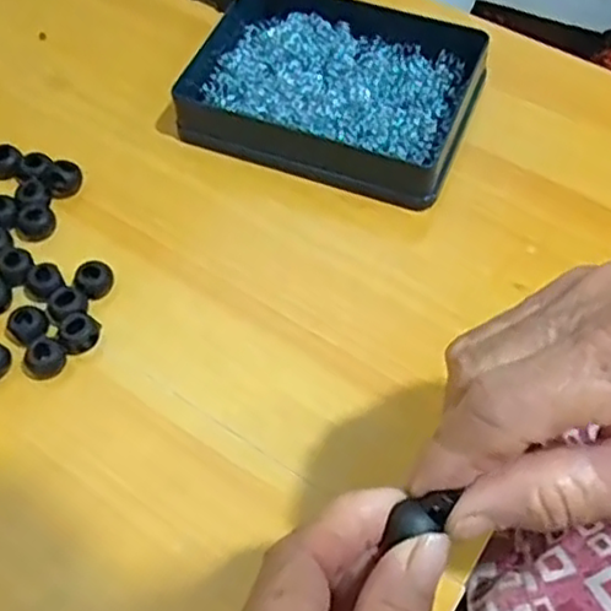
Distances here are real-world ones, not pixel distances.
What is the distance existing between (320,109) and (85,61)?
0.158m

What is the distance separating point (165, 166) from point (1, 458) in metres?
0.169

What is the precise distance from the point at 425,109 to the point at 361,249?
0.089 meters

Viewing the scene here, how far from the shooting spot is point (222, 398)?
0.347 metres

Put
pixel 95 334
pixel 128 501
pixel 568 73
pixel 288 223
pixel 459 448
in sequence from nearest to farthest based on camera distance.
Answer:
pixel 459 448
pixel 128 501
pixel 95 334
pixel 288 223
pixel 568 73

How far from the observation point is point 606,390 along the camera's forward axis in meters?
0.196

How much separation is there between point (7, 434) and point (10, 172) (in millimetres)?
145

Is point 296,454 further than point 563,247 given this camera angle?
No

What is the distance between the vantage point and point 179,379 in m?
0.353

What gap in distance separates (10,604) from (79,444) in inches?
2.58

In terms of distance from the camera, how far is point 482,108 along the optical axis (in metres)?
0.427

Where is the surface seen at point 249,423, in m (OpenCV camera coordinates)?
(-0.024, 0.051, 0.341)

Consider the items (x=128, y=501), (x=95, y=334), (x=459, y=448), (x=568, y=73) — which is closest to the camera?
(x=459, y=448)

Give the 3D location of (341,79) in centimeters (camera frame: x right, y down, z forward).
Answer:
(2.0, -12.2, 41.6)

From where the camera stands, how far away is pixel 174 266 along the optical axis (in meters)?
0.384

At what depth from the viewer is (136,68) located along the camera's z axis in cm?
46.0

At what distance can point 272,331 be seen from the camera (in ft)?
1.193

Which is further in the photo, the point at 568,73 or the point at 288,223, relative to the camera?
the point at 568,73

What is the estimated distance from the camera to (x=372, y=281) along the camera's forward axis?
375 mm

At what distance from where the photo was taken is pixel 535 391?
0.199 metres

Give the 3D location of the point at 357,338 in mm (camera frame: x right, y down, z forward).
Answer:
(24, 15, 360)

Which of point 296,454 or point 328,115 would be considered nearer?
point 296,454

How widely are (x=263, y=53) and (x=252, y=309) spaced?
154 mm
